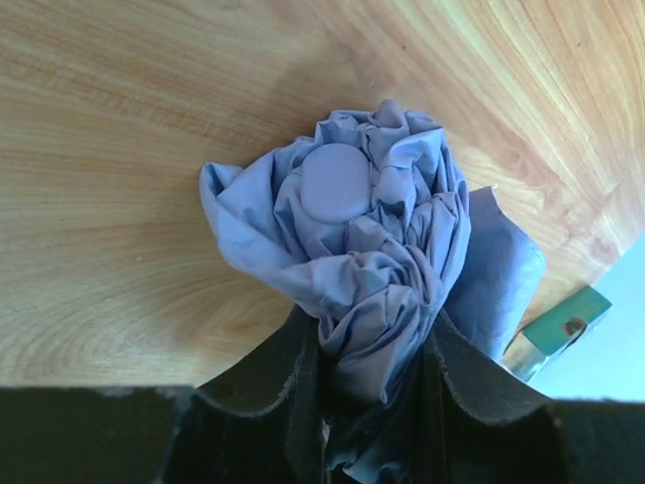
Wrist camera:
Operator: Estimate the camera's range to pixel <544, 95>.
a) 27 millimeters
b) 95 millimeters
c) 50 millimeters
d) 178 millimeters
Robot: d
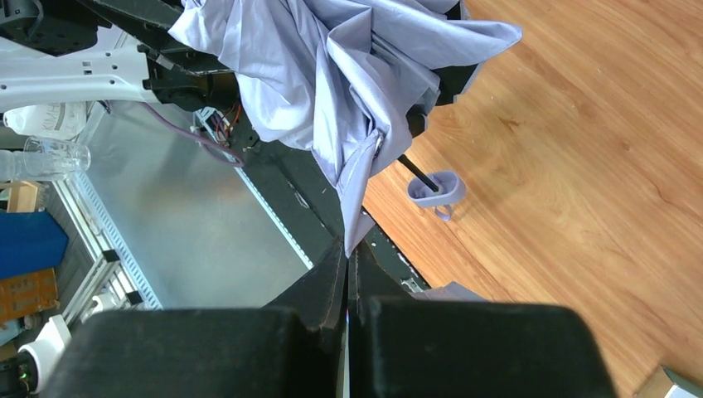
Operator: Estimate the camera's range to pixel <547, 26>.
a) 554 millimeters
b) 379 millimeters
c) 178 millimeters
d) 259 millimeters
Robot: b
